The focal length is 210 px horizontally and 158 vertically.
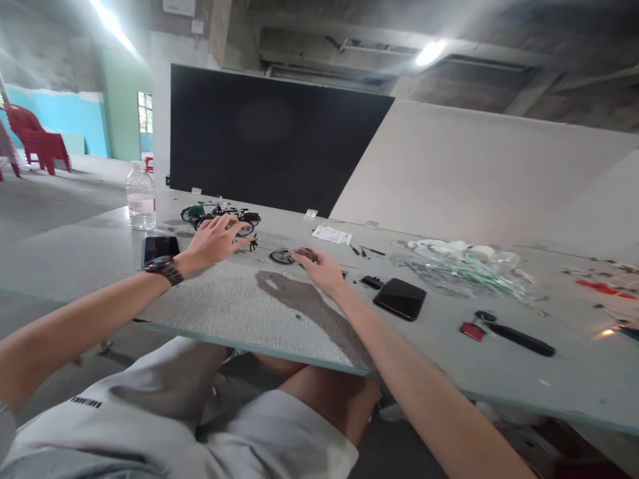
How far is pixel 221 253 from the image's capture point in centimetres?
34.2

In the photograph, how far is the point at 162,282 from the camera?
10.25 inches

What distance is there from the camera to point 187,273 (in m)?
0.30

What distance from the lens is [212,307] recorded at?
0.31m

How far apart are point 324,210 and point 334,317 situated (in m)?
0.73

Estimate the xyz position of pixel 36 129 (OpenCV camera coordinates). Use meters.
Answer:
(-3.513, -1.911, 1.559)

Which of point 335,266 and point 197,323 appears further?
point 335,266

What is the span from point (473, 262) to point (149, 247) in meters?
1.10

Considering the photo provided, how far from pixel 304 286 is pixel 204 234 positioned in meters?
0.26

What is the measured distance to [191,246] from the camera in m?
0.32

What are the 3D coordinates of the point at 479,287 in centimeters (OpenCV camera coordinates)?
(41.5, 17.7, 76.9)

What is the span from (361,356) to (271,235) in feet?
1.48

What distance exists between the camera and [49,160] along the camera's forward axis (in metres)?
1.93

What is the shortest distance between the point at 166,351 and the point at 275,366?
242mm

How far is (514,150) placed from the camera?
1193mm

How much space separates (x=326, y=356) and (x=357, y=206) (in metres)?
0.85

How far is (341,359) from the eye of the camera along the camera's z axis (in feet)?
1.08

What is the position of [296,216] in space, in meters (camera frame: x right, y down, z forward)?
(-0.106, -0.136, 0.948)

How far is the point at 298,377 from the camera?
43.0cm
